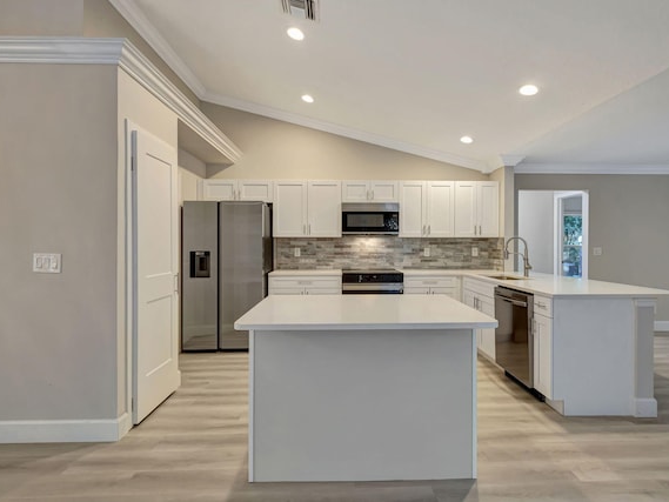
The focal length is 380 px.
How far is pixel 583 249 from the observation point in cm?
526

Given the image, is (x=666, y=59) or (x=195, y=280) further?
(x=195, y=280)

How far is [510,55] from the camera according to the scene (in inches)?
104

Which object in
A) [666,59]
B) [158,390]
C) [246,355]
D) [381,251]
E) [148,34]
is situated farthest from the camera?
[381,251]

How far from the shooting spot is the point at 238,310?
14.6 feet

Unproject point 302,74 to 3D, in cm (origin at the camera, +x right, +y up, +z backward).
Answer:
(-31, 177, -382)

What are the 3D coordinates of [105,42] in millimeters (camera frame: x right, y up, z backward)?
(-1416, 1289, -2400)

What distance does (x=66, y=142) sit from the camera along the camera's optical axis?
2.50m

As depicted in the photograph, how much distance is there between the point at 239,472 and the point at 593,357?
8.25ft

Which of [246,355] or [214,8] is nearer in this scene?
[214,8]

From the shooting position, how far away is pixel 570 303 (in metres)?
2.72

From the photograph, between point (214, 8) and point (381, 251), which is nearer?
point (214, 8)

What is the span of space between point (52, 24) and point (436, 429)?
11.4ft

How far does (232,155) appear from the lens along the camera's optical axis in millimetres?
4917

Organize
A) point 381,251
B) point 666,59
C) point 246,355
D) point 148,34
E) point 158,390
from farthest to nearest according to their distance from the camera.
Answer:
point 381,251 > point 246,355 > point 148,34 > point 158,390 > point 666,59

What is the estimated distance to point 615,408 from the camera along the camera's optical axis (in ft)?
8.86

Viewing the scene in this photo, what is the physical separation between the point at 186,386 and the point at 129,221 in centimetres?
163

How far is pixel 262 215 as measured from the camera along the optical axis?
14.8 ft

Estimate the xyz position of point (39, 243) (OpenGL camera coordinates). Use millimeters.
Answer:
(-1878, 45, -2486)

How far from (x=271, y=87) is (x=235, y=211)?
147 centimetres

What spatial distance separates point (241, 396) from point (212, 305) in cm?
155

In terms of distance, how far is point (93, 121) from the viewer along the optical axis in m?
2.49

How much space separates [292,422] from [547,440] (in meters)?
1.66
